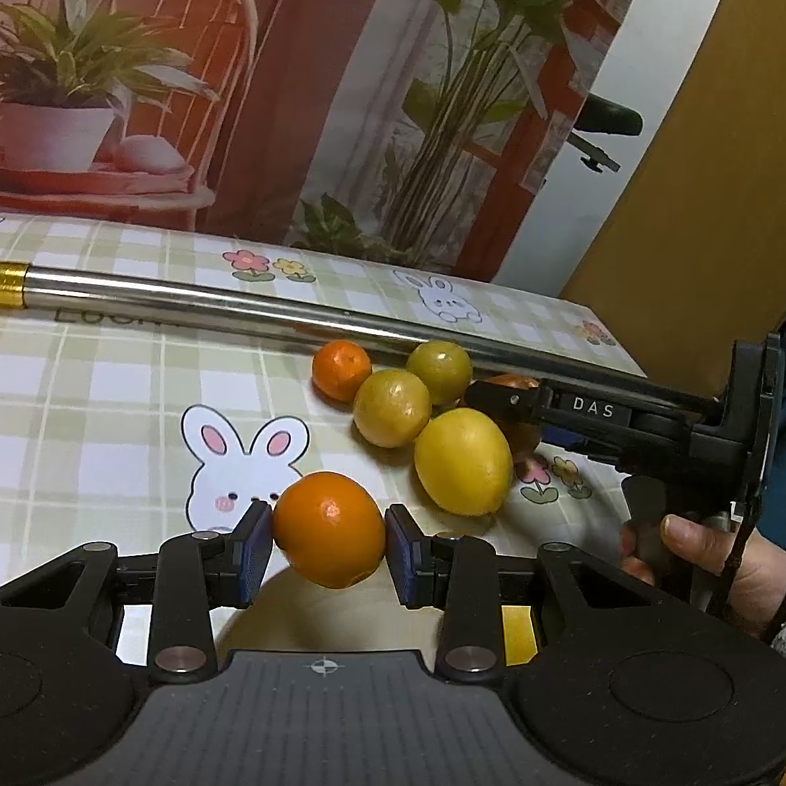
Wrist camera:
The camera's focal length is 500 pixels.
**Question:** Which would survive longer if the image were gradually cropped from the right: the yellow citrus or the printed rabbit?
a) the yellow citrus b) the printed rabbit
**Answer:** b

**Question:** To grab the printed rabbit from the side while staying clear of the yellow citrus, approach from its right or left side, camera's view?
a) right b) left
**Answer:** b

